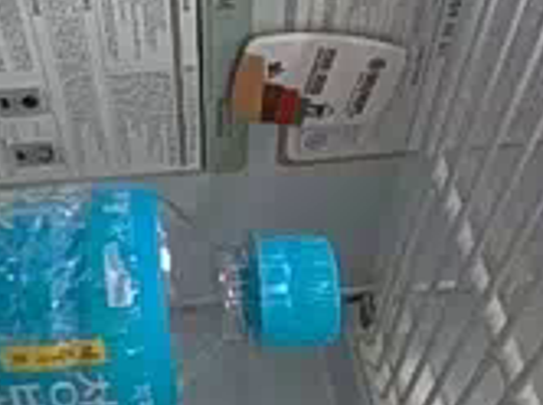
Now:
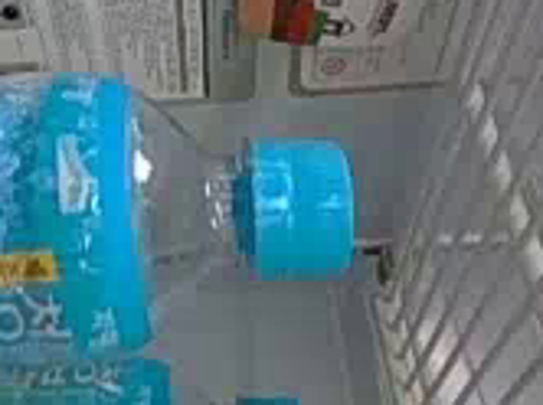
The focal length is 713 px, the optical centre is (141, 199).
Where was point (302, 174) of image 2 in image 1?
[298, 264]
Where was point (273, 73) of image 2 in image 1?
[262, 148]
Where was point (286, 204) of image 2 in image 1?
[285, 289]
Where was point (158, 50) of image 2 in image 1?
[160, 131]
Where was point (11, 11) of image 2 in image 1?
[30, 100]
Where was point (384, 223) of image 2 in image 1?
[365, 273]
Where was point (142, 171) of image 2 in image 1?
[166, 263]
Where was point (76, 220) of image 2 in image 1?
[121, 313]
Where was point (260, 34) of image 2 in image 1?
[250, 117]
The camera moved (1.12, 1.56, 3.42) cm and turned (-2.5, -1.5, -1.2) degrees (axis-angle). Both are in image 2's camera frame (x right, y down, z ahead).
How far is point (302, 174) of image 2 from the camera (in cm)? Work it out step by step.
Match in image 1: (298, 264)
Lens distortion: small
Without the rotation = (298, 264) rotated by (2.5, 1.5, 1.2) degrees = (316, 237)
Parallax in y = 237 - 174 = 63 px
Pixels from centre = 237 - 199 = 38 px
Depth = (focal length × move down - pixels from centre × move ahead) / parallax = (713 × 1.56 - 38 × 3.42) / 63 = (1112.28 - 129.96) / 63 = 982.32 / 63 = 15.6 cm
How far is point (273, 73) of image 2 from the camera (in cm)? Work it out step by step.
Match in image 1: (262, 148)
Lens distortion: small
Without the rotation = (262, 148) rotated by (2.5, 1.5, 1.2) degrees = (283, 119)
Parallax in y = 119 - 73 = 46 px
Pixels from centre = 119 - 199 = -80 px
Depth = (focal length × move down - pixels from centre × move ahead) / parallax = (713 × 1.56 - (-80) × 3.42) / 46 = (1112.28 - (-273.6)) / 46 = 1385.88 / 46 = 30.1 cm
